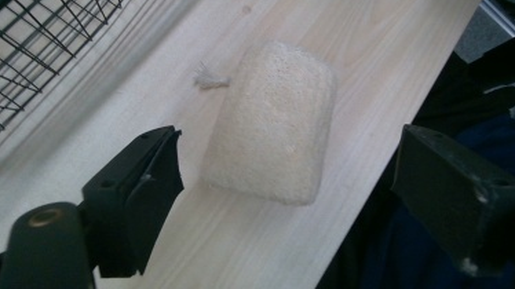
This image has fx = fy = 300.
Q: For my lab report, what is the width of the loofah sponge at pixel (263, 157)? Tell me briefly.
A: Around 5.6cm, I'd say.
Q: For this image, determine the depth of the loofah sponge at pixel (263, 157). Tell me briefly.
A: It's roughly 13.8cm from the lens.
